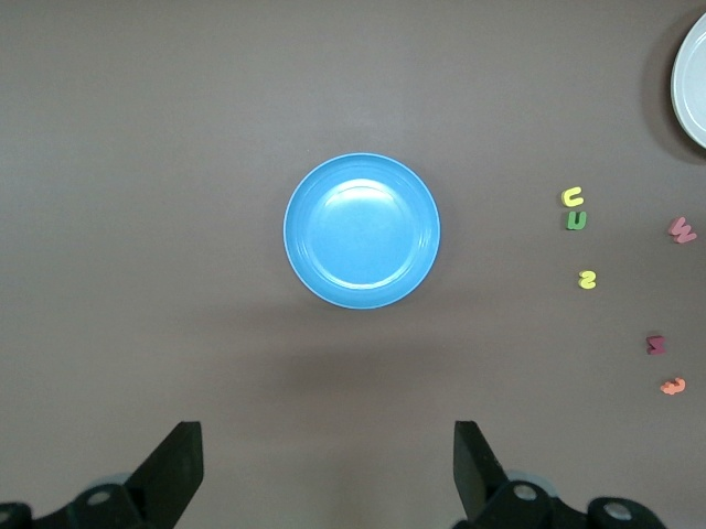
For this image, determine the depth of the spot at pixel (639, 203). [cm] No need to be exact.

In camera coordinates, the spot at pixel (639, 203) has a depth of 56 cm.

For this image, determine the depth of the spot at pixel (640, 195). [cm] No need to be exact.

In camera coordinates, the spot at pixel (640, 195) has a depth of 56 cm.

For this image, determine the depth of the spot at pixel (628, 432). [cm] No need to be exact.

In camera coordinates, the spot at pixel (628, 432) has a depth of 61 cm.

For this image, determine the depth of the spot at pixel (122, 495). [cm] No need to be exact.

In camera coordinates, the spot at pixel (122, 495) has a depth of 10 cm.

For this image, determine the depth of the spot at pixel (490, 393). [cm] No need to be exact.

In camera coordinates, the spot at pixel (490, 393) has a depth of 60 cm.

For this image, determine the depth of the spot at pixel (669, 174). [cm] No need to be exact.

In camera coordinates, the spot at pixel (669, 174) has a depth of 56 cm.

